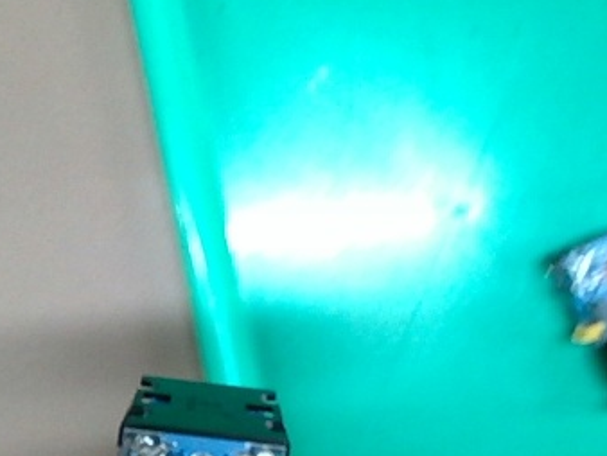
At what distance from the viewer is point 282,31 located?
0.329m

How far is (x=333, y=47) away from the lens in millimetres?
330

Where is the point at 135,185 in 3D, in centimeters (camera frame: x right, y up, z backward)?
(-7.8, 1.9, -32.0)

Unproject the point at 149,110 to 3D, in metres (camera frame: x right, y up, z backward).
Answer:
(-0.072, 0.054, -0.323)

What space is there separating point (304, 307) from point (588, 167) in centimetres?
14.6

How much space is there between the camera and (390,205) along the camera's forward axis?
1.073 feet

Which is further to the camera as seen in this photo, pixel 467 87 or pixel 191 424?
pixel 467 87

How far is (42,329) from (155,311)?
0.054m

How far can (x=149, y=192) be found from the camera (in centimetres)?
32.0

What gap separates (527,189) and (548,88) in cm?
4.7

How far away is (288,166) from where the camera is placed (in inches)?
12.81

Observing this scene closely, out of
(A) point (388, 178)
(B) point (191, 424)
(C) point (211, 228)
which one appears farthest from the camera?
(A) point (388, 178)

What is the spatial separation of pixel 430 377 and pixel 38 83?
0.228m

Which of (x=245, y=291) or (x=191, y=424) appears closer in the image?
(x=191, y=424)

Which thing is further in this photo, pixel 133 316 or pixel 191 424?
pixel 133 316

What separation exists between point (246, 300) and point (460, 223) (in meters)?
0.105

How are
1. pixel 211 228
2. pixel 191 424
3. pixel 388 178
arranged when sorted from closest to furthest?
pixel 191 424 → pixel 211 228 → pixel 388 178

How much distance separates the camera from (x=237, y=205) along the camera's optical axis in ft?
1.058

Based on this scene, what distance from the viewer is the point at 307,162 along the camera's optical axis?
1.069 ft

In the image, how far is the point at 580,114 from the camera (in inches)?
13.20

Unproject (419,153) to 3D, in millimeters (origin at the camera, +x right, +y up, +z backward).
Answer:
(53, 34, -329)

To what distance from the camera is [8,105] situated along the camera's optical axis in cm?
31.9

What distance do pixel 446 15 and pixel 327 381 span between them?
0.178 m
